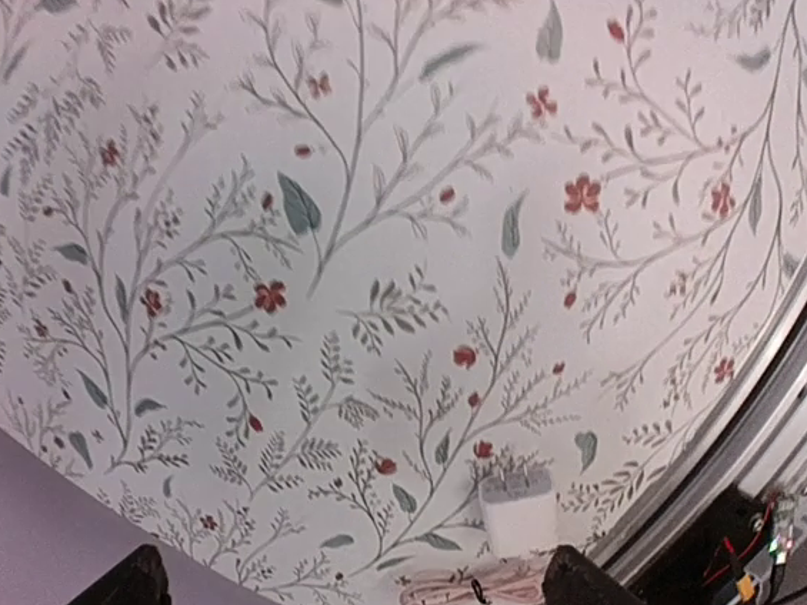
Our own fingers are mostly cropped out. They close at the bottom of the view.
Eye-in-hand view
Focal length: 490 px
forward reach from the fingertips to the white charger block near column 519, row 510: 4.8 inches
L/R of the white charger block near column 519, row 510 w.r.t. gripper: Right
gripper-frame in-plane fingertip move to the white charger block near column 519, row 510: Right by 3.6 inches, down by 4.3 inches
